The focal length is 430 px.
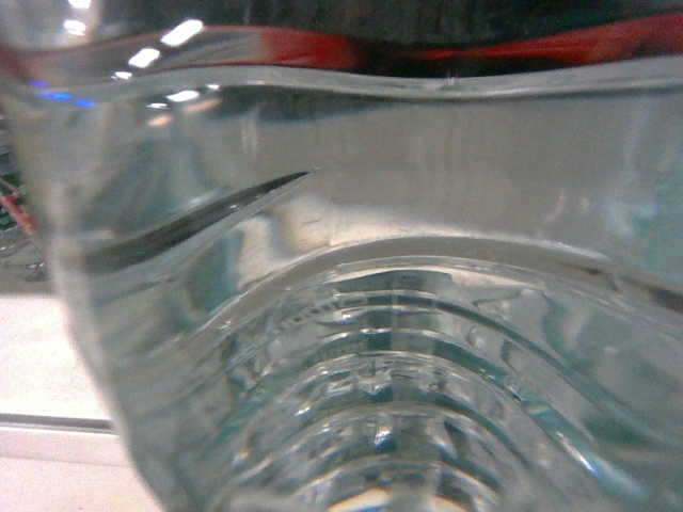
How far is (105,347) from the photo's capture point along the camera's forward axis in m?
0.238

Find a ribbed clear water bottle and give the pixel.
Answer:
(363, 352)

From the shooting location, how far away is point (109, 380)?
22.8cm

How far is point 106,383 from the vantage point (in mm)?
230

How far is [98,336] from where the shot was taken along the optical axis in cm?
24.5

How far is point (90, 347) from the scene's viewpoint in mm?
252

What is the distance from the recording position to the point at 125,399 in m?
0.214
